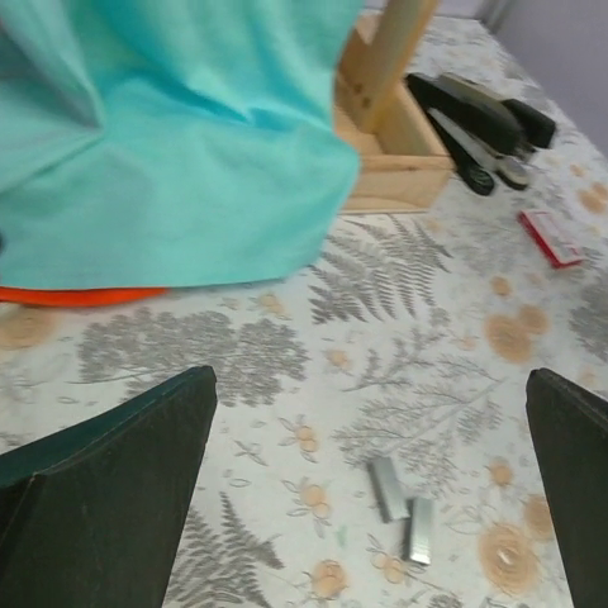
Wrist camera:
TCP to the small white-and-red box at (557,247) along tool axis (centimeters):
30.7
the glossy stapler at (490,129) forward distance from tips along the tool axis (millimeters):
382
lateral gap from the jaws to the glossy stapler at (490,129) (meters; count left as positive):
-0.107
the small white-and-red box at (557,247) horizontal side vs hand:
right
